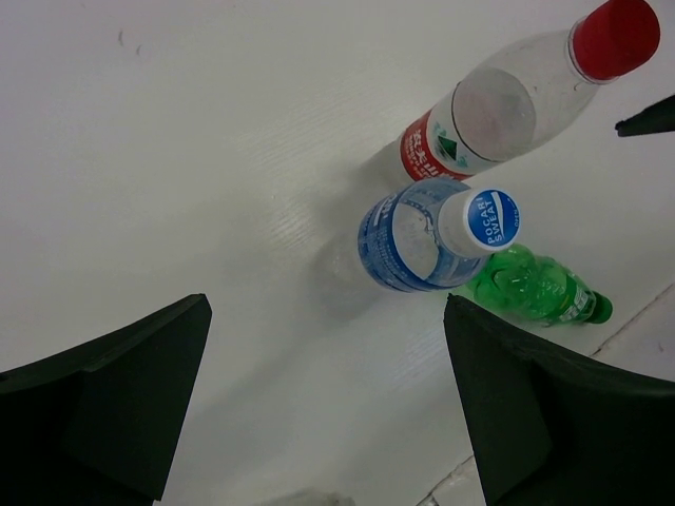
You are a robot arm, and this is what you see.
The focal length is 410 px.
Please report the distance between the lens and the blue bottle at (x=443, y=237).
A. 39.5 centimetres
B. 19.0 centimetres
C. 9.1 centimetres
B
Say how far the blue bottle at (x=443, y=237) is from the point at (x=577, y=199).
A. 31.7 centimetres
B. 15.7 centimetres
A
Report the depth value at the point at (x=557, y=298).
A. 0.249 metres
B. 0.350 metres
B
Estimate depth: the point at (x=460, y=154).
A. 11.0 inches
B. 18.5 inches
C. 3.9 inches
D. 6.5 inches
A
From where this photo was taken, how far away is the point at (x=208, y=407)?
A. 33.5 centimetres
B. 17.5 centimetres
A
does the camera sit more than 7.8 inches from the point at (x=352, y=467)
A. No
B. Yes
B
